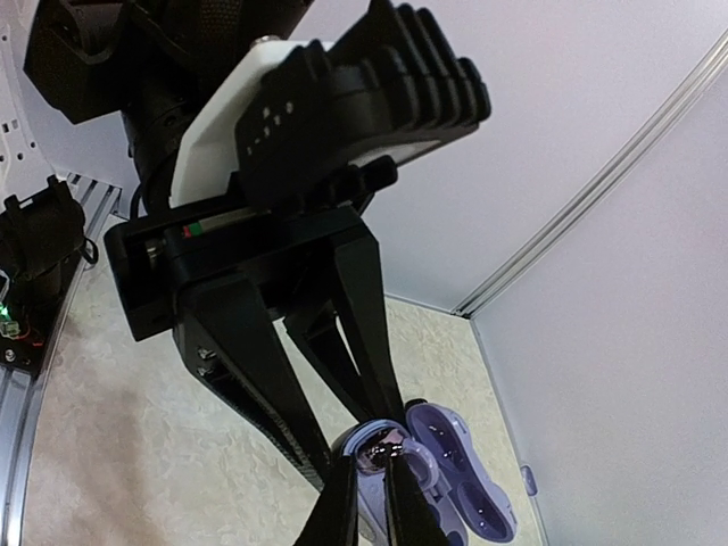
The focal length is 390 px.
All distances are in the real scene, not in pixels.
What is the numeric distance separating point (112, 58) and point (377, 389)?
0.183 m

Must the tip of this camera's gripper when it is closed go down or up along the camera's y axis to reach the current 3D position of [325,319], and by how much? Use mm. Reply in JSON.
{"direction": "up", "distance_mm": 33}

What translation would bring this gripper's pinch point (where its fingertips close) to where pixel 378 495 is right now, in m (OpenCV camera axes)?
(0.003, 0.015, 0.011)

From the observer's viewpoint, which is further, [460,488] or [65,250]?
[65,250]

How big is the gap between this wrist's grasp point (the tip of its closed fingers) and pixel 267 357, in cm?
4.3

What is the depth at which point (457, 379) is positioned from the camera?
0.657 metres

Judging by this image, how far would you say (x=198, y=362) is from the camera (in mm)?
130

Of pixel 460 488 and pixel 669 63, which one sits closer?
pixel 460 488

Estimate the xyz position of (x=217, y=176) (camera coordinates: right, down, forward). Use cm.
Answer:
(-4.5, -2.9, 11.1)

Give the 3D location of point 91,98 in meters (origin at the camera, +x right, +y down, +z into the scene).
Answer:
(-0.131, -0.083, 0.141)

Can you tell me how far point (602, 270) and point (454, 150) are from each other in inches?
13.51

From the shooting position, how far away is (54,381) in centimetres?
29.5

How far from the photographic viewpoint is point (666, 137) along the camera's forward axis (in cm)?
52.7

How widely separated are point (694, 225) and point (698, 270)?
7.4cm

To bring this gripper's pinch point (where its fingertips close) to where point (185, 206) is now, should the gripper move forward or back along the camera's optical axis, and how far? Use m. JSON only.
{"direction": "forward", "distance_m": 0.019}

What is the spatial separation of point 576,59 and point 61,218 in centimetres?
66.2

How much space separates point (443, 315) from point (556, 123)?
420 millimetres

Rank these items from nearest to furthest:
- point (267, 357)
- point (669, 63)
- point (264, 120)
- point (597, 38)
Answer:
point (264, 120), point (267, 357), point (597, 38), point (669, 63)

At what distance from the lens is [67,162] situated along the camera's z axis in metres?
0.447

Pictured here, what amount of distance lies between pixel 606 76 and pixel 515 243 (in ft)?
1.216

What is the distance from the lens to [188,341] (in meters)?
0.119

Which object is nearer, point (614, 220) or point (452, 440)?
point (452, 440)

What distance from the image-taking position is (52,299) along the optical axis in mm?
327

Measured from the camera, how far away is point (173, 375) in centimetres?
38.6

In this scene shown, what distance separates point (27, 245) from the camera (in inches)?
9.51

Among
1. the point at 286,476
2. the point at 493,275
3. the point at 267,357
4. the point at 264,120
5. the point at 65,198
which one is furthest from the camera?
the point at 493,275

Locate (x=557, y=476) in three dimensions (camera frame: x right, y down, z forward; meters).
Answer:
(0.336, 0.357, 0.556)
